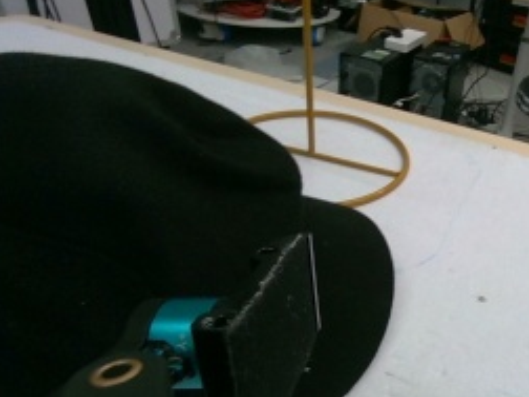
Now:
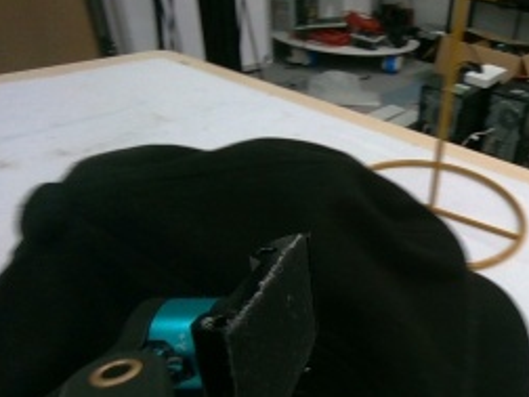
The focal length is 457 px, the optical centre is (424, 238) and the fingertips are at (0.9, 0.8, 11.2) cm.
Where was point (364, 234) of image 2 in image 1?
[143, 139]
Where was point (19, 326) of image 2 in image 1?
out of view
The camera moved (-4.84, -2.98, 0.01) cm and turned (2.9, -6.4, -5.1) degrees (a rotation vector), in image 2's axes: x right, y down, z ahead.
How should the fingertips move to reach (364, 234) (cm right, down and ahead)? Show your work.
In image 1: (143, 139)
Lens distortion: small
Without the rotation = (143, 139) rotated by (-2.9, 6.4, 5.1) degrees = (219, 147)
Shift in x = 219 - 364 = -145 px
Pixels from centre = 219 - 424 = -205 px
Depth = (focal length * move right - pixels from centre * move ahead) / shift = (457 * (-4.84) - (-205) * 0.01) / (-145) = (-2211.88 - (-2.05)) / (-145) = -2209.83 / (-145) = 15.2 cm
Right of the camera = (x - centre x) * depth / focal length = (364 - 424) * 15.2 / 457 = -2.0 cm
Down from the camera = (y - centre y) * depth / focal length = (234 - 238) * 15.2 / 457 = -0.1 cm
From the fingertips = (right, down, depth) - fingertips = (-2.0, -0.1, 15.2) - (0.9, 0.8, 11.2) = (-2.9, -0.9, 4.0) cm
Between the fingers? no
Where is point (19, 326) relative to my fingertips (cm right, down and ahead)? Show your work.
In image 1: out of view, so can't triangulate
Depth by eye ≈ 13.0 cm
Right of the camera = (x - centre x) * depth / focal length = (19 - 424) * 13.0 / 457 = -11.5 cm
Down from the camera = (y - centre y) * depth / focal length = (326 - 238) * 13.0 / 457 = 2.5 cm
From the fingertips = (right, down, depth) - fingertips = (-11.5, 2.5, 13.0) - (0.9, 0.8, 11.2) = (-12.4, 1.7, 1.8) cm
Between the fingers? no
